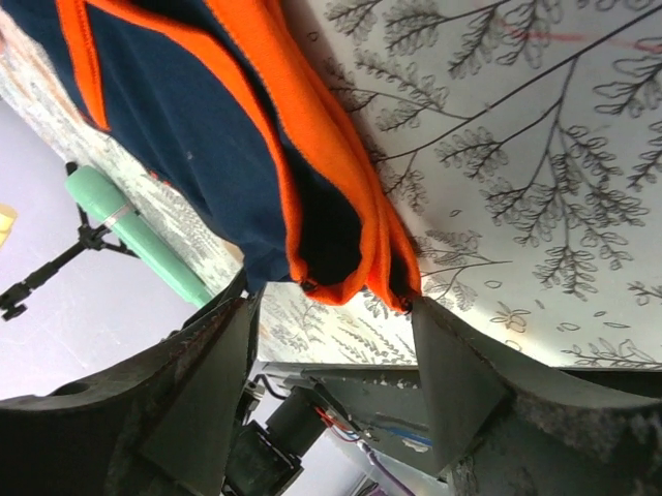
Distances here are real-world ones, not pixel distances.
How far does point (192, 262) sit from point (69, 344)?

Straight line: 41.8cm.

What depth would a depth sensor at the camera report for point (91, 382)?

It's about 7.9cm away.

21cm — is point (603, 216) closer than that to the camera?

yes

